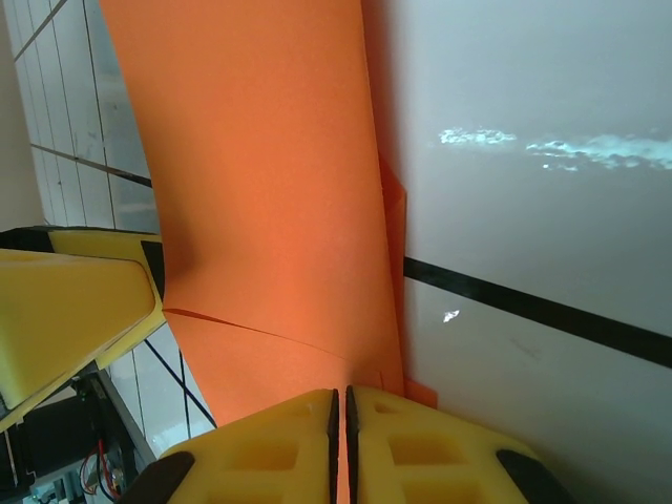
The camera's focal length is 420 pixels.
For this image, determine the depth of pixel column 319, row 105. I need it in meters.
I'd say 0.080m.
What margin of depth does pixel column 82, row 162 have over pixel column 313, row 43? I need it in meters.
Pixel column 82, row 162 sits 0.226m further back.
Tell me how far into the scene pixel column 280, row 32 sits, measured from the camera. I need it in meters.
The depth is 0.083m.
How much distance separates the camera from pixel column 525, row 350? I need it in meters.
It's about 0.065m away.
